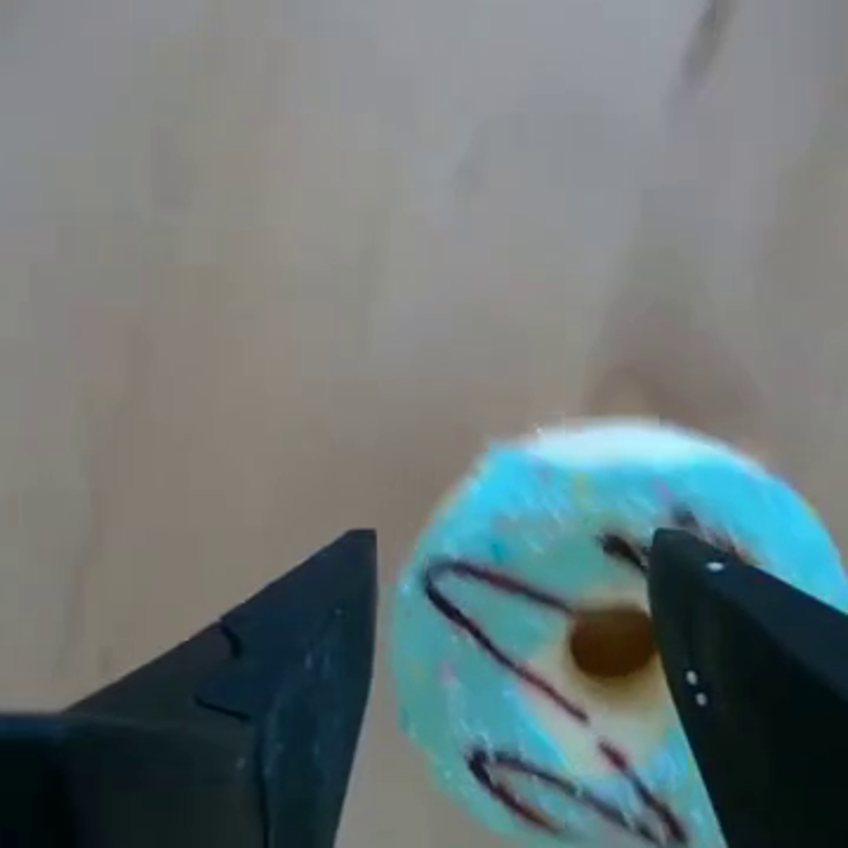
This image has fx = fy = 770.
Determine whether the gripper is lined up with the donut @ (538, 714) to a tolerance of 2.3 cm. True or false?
False.

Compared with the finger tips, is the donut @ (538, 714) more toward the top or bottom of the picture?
The donut @ (538, 714) is nearer the bottom of the picture than the finger tips.

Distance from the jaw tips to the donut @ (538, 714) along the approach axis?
Roughly 1.2 cm ahead of the tips.

